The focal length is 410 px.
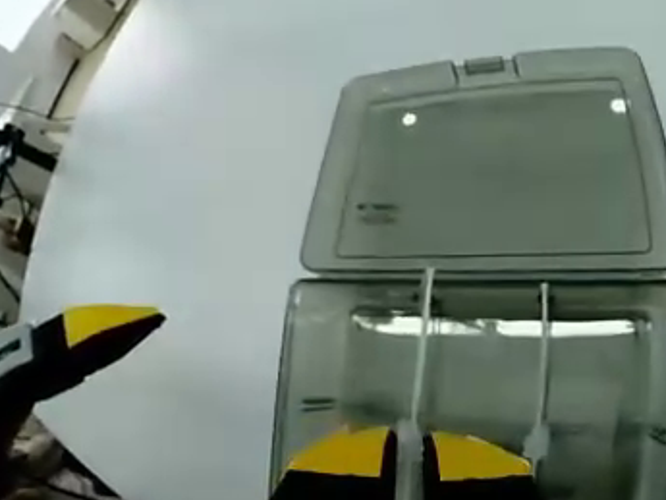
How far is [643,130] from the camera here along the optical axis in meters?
0.133

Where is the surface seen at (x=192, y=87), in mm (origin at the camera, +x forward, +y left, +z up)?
(385, 152, 165)

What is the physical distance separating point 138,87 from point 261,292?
15.68 inches

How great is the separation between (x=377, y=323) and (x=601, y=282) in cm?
11.1

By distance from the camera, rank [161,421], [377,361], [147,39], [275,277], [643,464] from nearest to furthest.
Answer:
[643,464] → [377,361] → [275,277] → [161,421] → [147,39]

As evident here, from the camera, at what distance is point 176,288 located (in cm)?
29.7

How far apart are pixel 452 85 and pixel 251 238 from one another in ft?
0.513

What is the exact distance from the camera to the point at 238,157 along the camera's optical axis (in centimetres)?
30.2

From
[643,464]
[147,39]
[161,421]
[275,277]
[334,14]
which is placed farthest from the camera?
[147,39]

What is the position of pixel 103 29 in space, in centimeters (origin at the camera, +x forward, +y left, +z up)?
(345.2, 261.2, 230.3)

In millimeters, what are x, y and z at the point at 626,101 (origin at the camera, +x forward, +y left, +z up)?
(143, -131, 70)

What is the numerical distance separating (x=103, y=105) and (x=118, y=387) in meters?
0.444

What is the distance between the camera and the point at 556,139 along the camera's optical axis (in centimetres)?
15.9

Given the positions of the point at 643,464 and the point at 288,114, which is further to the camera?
the point at 288,114

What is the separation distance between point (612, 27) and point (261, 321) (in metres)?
0.281

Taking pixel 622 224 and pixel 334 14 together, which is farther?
pixel 334 14

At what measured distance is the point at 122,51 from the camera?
59.5cm

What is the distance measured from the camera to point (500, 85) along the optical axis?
0.591 ft

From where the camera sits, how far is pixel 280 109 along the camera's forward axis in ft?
0.963

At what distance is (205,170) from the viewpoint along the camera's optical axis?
0.319 metres

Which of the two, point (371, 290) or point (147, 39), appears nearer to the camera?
point (371, 290)

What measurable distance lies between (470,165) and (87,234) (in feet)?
1.411

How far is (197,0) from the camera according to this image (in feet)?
1.593
